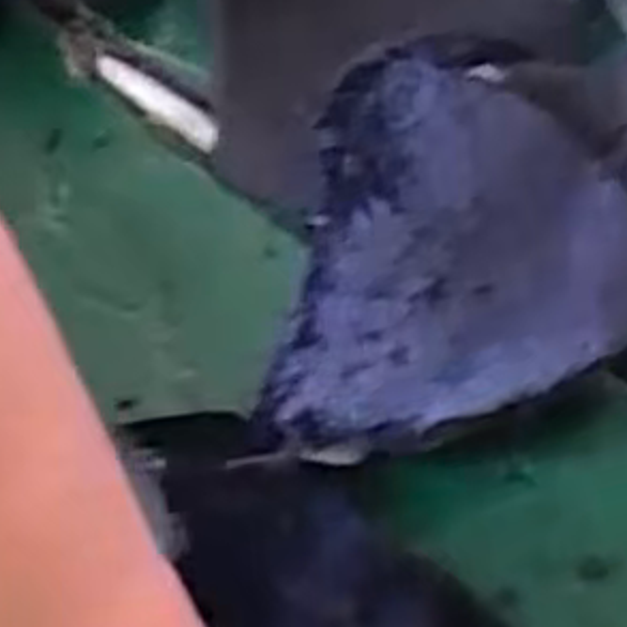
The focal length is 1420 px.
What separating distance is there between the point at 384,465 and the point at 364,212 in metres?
0.111

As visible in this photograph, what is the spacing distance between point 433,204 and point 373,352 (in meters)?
0.073

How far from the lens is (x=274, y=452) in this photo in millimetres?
585

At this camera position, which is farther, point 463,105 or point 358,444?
point 463,105

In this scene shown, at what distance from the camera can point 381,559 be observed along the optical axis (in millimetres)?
567

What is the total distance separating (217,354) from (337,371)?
68 millimetres

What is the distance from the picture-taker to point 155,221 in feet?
2.236

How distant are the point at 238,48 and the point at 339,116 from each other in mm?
112

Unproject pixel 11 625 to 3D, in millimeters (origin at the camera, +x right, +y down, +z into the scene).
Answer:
(-59, 61, 290)

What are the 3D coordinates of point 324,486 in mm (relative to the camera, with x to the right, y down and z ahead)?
(5, 70, 579)

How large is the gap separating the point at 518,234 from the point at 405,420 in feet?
0.345

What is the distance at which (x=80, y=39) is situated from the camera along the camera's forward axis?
74.0cm

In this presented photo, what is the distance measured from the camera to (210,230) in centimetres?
67.4

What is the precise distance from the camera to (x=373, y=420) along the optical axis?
58.0cm

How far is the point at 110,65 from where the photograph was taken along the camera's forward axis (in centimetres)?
73.6

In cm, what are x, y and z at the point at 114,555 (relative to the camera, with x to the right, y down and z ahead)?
(-4.0, 4.9, 29.9)

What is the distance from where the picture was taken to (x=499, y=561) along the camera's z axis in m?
0.576

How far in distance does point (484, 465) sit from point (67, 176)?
24.9 cm

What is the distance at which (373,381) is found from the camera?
0.592 metres
